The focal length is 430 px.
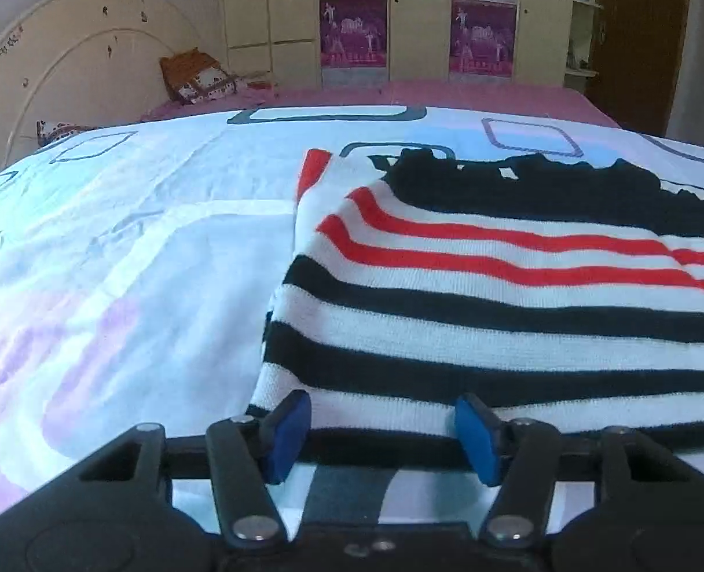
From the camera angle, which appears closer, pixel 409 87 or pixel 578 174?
pixel 578 174

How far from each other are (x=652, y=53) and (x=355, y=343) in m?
3.537

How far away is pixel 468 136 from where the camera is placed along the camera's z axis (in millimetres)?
431

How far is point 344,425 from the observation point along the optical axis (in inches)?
5.87

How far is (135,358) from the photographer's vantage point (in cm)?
19.4

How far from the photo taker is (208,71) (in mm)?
1713

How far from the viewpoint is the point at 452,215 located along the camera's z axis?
261mm

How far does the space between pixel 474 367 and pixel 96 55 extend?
1577mm

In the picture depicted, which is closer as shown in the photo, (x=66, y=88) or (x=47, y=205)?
(x=47, y=205)

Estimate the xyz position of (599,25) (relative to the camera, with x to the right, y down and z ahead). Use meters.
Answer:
(1.668, -1.872, 2.267)

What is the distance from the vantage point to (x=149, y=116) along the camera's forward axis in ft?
4.858

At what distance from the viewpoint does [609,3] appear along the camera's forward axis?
2.155 metres

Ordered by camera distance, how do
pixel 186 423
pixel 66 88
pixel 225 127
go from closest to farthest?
1. pixel 186 423
2. pixel 225 127
3. pixel 66 88

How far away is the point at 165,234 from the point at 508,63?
8.394 feet

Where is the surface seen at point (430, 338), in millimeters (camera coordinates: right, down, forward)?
(32, 22, 177)

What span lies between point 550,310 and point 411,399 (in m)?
0.081

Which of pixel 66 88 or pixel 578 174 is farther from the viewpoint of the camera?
pixel 66 88

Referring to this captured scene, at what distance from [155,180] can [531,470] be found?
391 millimetres

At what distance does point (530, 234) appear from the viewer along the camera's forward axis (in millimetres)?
236

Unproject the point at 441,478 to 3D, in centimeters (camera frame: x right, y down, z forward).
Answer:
(3.0, 6.7, 13.8)

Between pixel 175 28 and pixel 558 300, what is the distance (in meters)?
2.084

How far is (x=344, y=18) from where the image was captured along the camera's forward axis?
214.4 cm

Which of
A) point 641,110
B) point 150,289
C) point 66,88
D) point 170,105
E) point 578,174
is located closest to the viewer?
point 150,289
